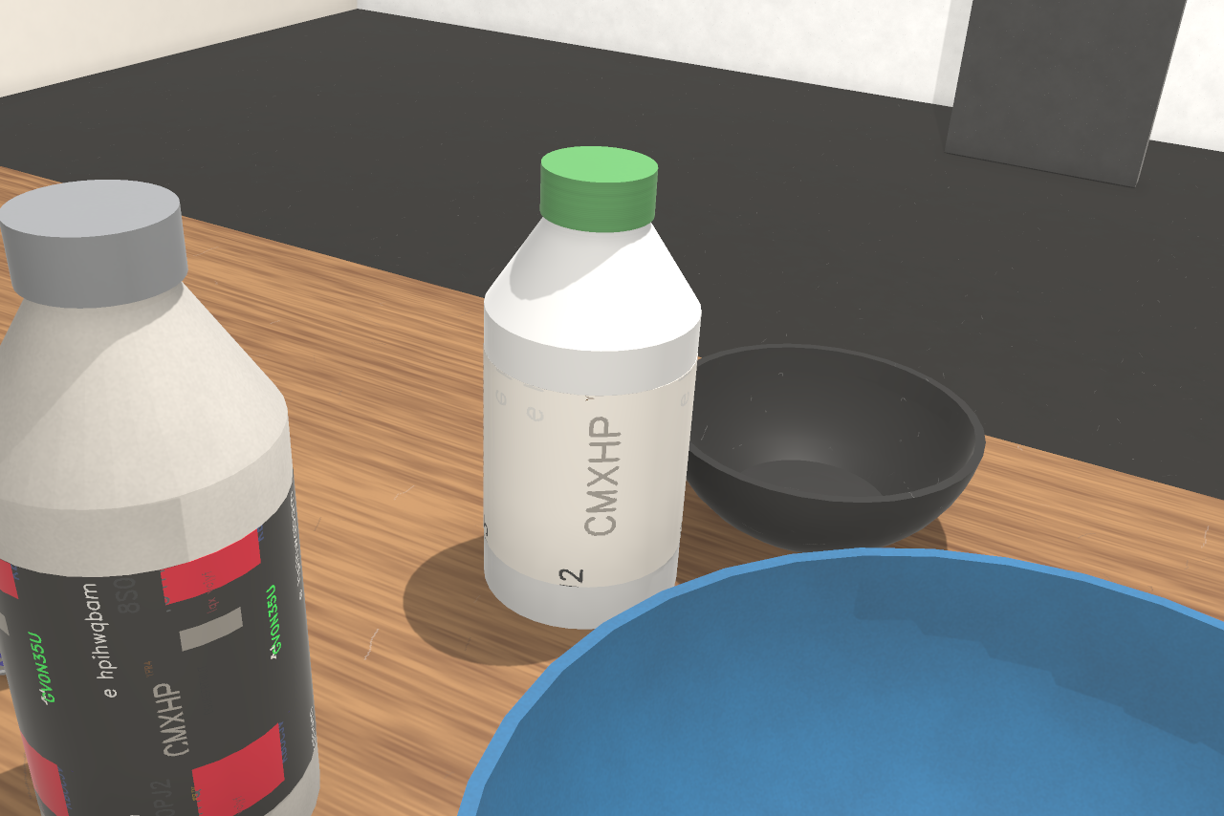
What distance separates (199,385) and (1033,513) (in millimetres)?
292

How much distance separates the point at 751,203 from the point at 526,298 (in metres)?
2.350

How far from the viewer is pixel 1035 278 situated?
2307 mm

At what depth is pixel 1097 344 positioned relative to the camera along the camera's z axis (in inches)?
81.08

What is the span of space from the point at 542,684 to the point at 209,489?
0.071 m

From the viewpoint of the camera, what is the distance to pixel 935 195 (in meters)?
2.711

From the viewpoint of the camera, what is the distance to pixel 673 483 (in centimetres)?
33.9

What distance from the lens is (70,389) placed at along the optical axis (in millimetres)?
212

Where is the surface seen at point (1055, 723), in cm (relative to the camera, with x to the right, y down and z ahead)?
(9.8, 7.0, 27.0)

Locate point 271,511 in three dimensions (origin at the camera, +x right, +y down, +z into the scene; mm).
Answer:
(-67, 20, 237)

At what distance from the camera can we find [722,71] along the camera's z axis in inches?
142.90

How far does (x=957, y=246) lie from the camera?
243.8 cm

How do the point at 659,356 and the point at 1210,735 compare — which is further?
the point at 659,356

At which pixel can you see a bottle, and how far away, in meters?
[144, 526], 0.216 meters

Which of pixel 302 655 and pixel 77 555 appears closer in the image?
pixel 77 555

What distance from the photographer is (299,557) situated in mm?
259

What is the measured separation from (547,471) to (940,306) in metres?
1.950

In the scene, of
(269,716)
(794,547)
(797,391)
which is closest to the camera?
(269,716)
